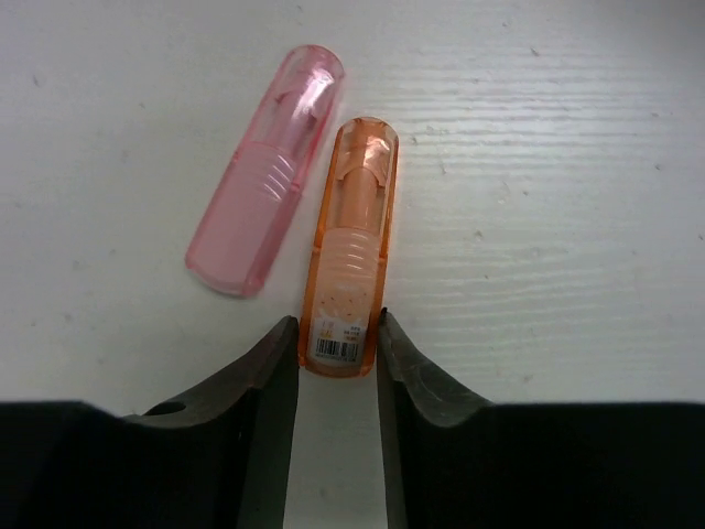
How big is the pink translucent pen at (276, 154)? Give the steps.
Physical size ≈ 8.8 cm
Opposite edges: (215, 289), (324, 50)
Apparent size = √((324 - 215)² + (289 - 50)²) = 263 px
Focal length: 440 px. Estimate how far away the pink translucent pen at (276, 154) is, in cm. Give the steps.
Distance = focal length × physical size / apparent size = 440 × 8.8 / 263 = 14.7 cm
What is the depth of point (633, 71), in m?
0.143
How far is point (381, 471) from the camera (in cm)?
15.4
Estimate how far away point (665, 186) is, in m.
0.145
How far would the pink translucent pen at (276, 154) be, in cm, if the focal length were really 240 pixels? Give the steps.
Distance = focal length × physical size / apparent size = 240 × 8.8 / 263 = 8.0 cm
